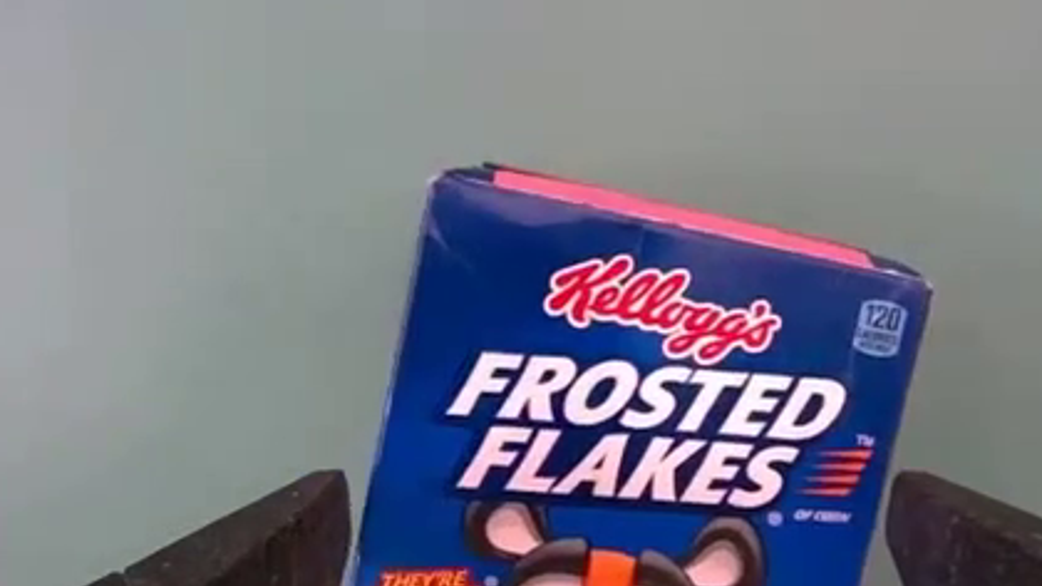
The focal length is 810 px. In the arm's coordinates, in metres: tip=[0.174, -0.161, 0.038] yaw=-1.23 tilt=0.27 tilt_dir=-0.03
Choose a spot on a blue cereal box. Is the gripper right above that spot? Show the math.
Blue cereal box: pixel (656, 361)
Going straight down, the gripper lands at: (624, 506)
Error right in the image: about 0.004 m
Error up in the image: about 0.020 m
Image right, in the arm's axes = (cos(yaw), sin(yaw)) = (cos(-1.23), sin(-1.23)) = (0.334, -0.942)
Image up, in the arm's axes = (-sin(yaw), cos(yaw)) = (0.942, 0.334)
Move = error right * image right + error up * image up = 0.004 * (0.334, -0.942) + 0.020 * (0.942, 0.334) = (0.020, 0.003) m
New position = tip + move = (0.174, -0.161) + (0.020, 0.003) = (0.194, -0.158) m
Length of the move = sqrt(0.020^2 + 0.003^2) = 0.02022 m
Lined up (within 0.02 m)? 0.02022 >= 0.02, so no
